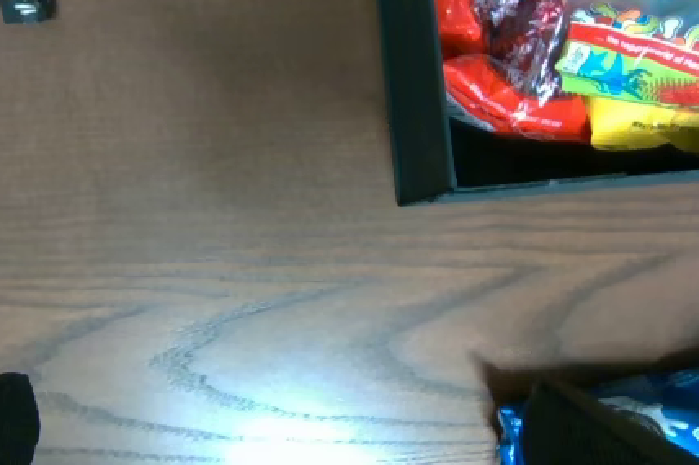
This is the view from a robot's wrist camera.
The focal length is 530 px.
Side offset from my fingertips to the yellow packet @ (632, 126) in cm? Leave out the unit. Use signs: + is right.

+17.4

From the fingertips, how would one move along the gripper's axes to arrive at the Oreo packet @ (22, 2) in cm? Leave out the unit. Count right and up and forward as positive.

-13.6, +5.2, +23.5

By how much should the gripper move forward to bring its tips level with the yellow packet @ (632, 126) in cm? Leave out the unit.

17.9

